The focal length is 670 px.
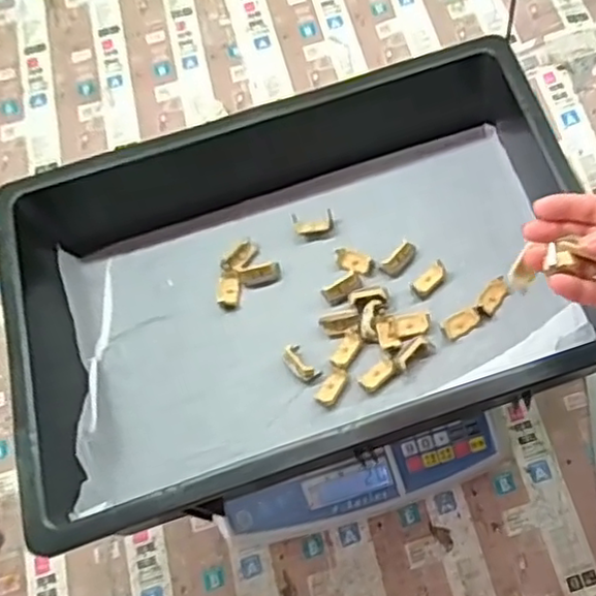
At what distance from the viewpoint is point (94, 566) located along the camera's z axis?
0.69m

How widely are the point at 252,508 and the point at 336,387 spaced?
14.7 centimetres

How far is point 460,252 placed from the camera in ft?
1.92

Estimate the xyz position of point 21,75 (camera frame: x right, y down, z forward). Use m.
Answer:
(-0.335, -0.279, 1.009)

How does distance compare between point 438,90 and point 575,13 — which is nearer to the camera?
point 438,90

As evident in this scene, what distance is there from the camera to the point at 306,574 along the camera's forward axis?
629 mm

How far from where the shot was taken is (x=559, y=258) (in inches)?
14.38

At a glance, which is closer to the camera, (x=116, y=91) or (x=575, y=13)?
(x=575, y=13)

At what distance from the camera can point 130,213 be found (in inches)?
27.91

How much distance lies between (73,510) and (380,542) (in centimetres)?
26.8

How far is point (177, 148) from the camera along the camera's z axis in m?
0.72

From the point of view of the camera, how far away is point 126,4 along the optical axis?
1025mm

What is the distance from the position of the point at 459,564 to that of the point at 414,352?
0.21 m

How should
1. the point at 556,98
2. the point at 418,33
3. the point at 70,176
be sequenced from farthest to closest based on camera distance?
1. the point at 418,33
2. the point at 556,98
3. the point at 70,176

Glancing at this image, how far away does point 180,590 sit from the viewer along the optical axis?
65.7cm

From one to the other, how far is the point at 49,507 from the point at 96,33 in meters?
0.71

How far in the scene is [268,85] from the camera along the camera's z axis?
902mm

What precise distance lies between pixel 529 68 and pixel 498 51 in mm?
281

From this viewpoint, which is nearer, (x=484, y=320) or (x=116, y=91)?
(x=484, y=320)

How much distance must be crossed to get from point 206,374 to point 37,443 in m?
0.14

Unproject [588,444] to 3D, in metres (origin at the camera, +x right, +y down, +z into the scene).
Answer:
(0.284, 0.143, 0.593)

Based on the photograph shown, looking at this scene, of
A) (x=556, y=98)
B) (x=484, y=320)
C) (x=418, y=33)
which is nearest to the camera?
(x=484, y=320)

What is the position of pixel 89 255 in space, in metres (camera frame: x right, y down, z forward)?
(-0.181, -0.034, 0.693)
